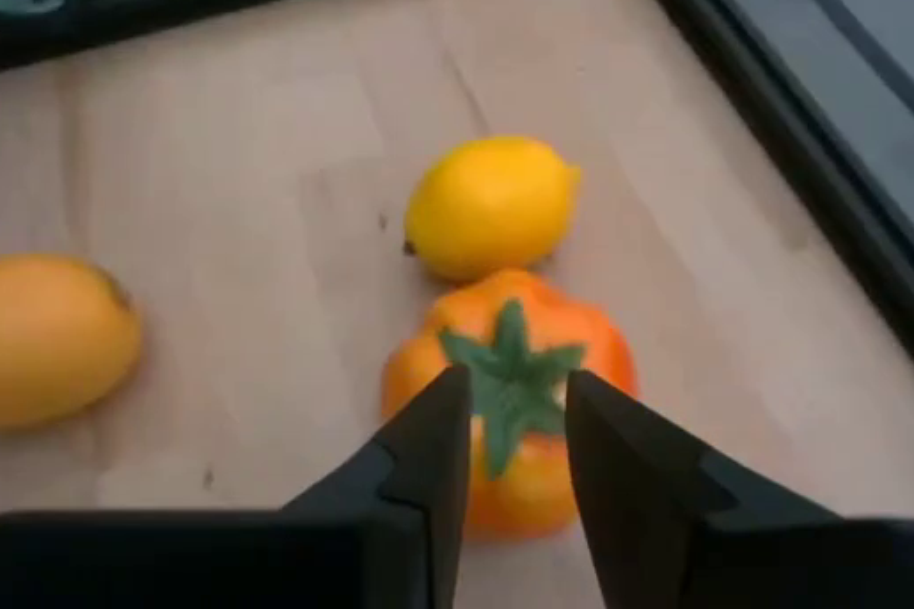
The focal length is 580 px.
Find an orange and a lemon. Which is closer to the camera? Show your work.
Orange: at (510, 396), depth ≈ 15.3 cm
Lemon: at (490, 205), depth ≈ 19.6 cm
Compare the depths: 15.3 < 19.6
Answer: orange
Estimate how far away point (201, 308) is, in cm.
22.4
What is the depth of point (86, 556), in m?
0.036
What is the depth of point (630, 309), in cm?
22.3
